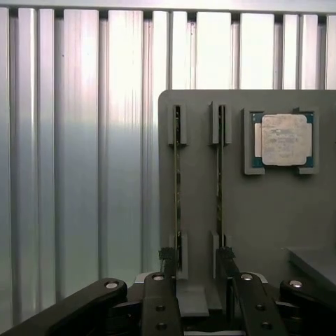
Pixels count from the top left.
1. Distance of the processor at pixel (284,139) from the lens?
23 cm
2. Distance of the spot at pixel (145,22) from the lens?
25 cm
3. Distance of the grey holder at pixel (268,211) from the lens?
24 cm
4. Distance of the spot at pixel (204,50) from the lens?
25 cm
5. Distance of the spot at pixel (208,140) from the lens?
24 cm
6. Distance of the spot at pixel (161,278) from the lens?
11 cm
